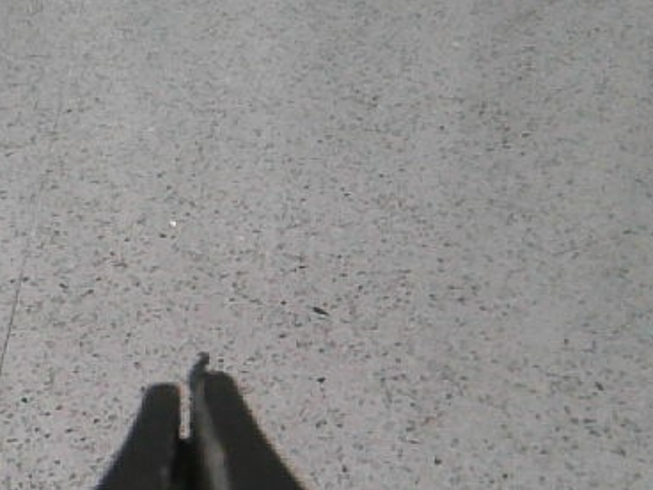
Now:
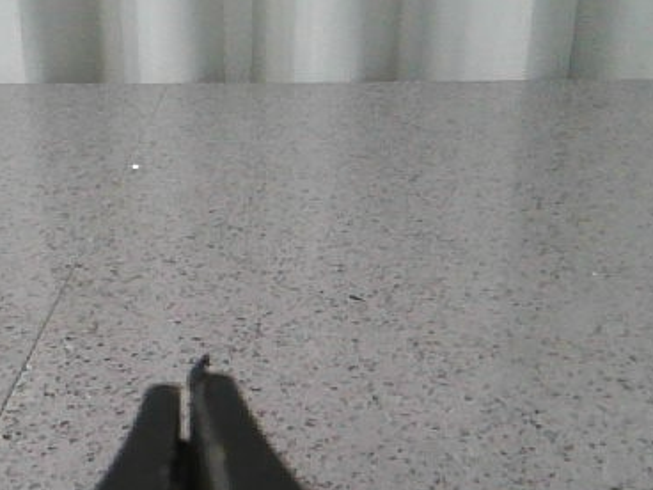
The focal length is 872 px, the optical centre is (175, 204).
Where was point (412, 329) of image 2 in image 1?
[379, 357]
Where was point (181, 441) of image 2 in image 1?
on the gripper
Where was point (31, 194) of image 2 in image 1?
out of view
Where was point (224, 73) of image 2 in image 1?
out of view
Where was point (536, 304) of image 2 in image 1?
[503, 306]
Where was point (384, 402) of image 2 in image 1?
[354, 474]
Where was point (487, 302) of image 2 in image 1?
[453, 308]
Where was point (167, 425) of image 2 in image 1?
on the gripper
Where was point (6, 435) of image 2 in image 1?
out of view
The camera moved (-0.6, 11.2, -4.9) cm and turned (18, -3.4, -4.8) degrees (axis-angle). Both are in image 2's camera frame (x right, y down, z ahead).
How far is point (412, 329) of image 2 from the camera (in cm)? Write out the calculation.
Same point in image 1: (379, 357)
Lens distortion: small
With the camera's turn undone = (379, 357) rotated by (-18, 3.4, 4.8) degrees = (435, 694)
Parallax in y = 694 − 329 = 365 px
Pixels from centre = 694 − 204 = 490 px
Depth = (focal length × move down − pixels from centre × move ahead) / parallax = (872 × 11.2 − 490 × (-4.9)) / 365 = (9766.4 − (-2401)) / 365 = 12167.4 / 365 = 33.3 cm
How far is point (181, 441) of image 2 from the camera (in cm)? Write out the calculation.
Same point in image 1: it moves with the camera, so can't triangulate
Estimated depth ≈ 9.6 cm
